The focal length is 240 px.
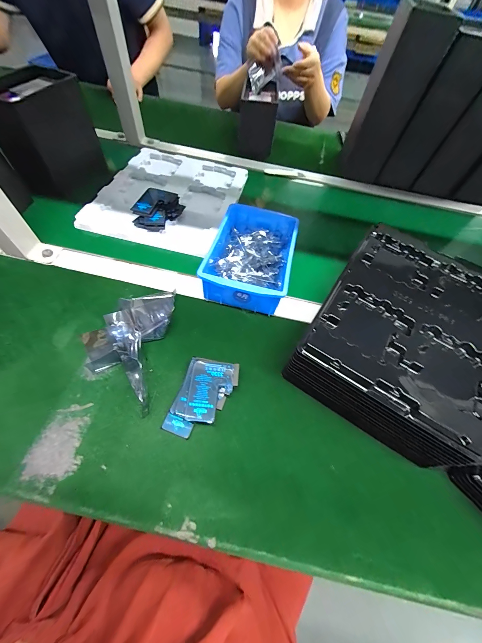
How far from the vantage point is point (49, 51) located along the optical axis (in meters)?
1.063

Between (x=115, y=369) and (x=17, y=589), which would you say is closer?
(x=17, y=589)

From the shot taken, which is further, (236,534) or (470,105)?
(470,105)

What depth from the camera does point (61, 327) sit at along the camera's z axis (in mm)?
356

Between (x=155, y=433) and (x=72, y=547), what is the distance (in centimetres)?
11.5

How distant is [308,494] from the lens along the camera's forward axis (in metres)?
0.275

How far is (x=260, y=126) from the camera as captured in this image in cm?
65.1

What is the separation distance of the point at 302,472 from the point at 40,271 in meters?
0.502

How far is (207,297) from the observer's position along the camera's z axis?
0.396 meters

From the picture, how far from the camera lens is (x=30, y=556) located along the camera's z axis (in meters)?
0.200

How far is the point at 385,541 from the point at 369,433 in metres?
0.106

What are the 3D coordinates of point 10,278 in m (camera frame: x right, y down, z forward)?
(-0.377, -0.069, 0.400)

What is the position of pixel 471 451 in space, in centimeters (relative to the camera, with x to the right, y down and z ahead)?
(22.4, 12.6, 23.8)

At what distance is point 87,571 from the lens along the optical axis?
0.703ft

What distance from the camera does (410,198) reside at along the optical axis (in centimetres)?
64.9

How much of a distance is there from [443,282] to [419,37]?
0.469m

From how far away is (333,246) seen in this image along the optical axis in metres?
0.570

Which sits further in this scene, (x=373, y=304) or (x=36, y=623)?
(x=373, y=304)

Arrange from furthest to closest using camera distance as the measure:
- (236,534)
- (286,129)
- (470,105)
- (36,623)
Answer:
(286,129), (470,105), (236,534), (36,623)

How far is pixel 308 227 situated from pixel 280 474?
507mm

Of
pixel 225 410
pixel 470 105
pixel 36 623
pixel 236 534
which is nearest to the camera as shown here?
pixel 36 623

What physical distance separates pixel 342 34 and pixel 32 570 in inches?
55.52

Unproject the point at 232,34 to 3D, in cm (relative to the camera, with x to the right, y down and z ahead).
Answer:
(-2.9, -99.4, 84.8)
